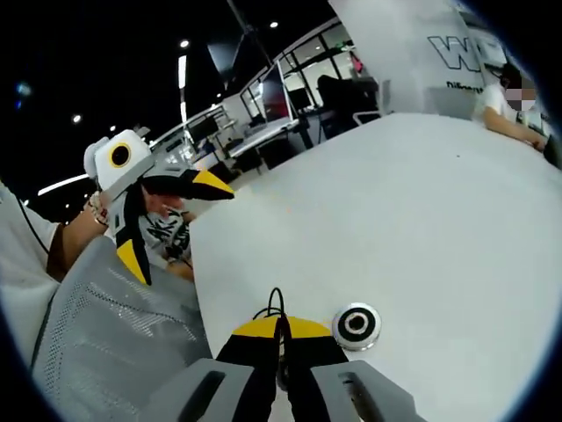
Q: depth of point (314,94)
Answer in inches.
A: It's 127.9in away.
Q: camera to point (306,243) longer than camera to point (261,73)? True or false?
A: false
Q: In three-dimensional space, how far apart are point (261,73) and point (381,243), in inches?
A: Close to 217.5in.
